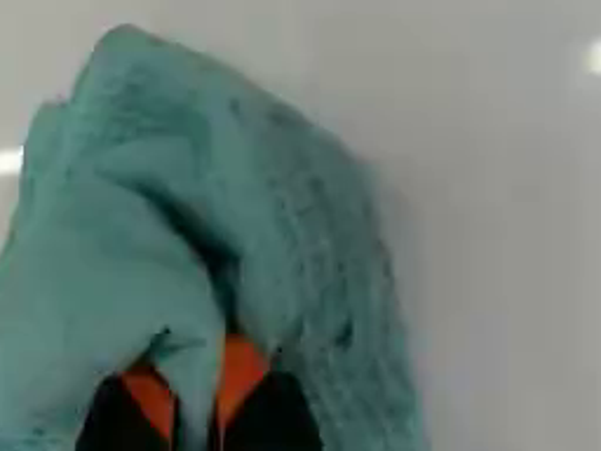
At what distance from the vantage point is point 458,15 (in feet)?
0.73

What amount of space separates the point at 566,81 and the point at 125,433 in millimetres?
188

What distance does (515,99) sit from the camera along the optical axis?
0.716 ft

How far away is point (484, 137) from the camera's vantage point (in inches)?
8.55

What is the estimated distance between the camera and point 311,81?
8.85 inches

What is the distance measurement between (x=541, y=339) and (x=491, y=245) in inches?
1.39

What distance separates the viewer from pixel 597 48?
219 millimetres

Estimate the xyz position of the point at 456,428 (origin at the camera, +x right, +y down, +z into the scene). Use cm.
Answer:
(5.3, 7.1, 20.3)

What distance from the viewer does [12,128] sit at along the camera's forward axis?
0.23m

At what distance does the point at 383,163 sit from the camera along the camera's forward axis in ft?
0.72

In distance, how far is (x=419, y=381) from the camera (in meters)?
0.21

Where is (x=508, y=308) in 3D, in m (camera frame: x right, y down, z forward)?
(0.069, 0.029, 0.208)

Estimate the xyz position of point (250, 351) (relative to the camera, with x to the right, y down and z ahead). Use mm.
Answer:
(-13, 32, 140)

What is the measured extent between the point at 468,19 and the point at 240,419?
0.17 meters

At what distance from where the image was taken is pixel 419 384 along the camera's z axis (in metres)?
0.21
